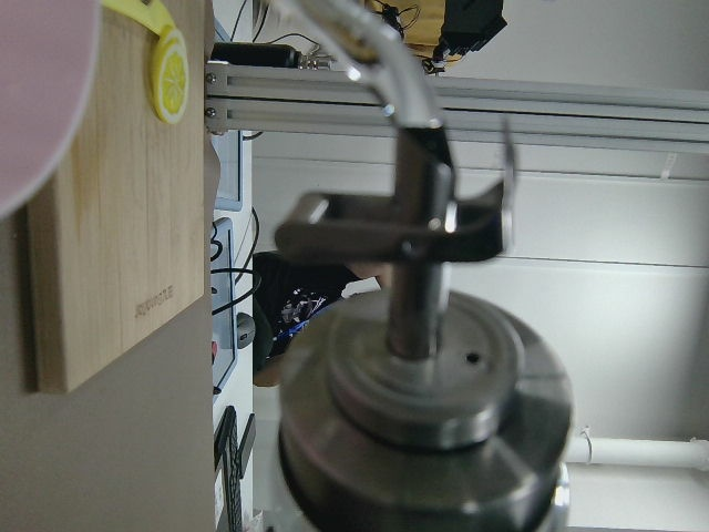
Which is further into the scene, point x=510, y=369 or point x=132, y=384?
(A) point x=132, y=384 (B) point x=510, y=369
A
Give me the depth of point x=192, y=276.
(A) 47.1 cm (B) 24.5 cm (C) 90.5 cm
A
Hey, which is nearer the camera, point x=336, y=443 or point x=197, y=446?
(A) point x=197, y=446 (B) point x=336, y=443
B
How far is it from point x=26, y=183 over to point x=197, y=446?
(A) 15.7 cm (B) 55.6 cm (C) 29.5 cm (D) 8.3 cm
B
